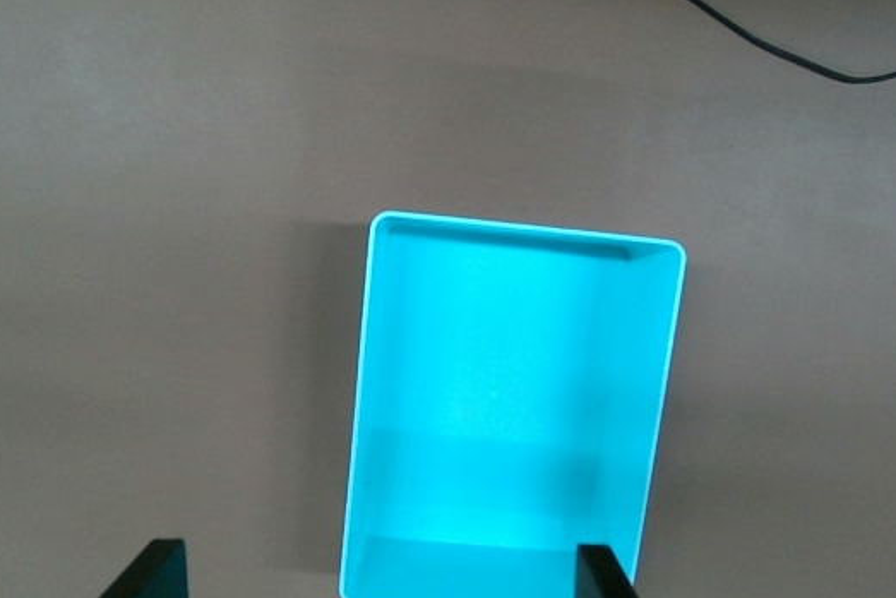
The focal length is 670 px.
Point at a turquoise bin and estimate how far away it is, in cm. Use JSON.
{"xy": [516, 346], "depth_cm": 61.3}
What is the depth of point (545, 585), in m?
0.585
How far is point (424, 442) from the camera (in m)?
0.625
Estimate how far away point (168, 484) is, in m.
0.622
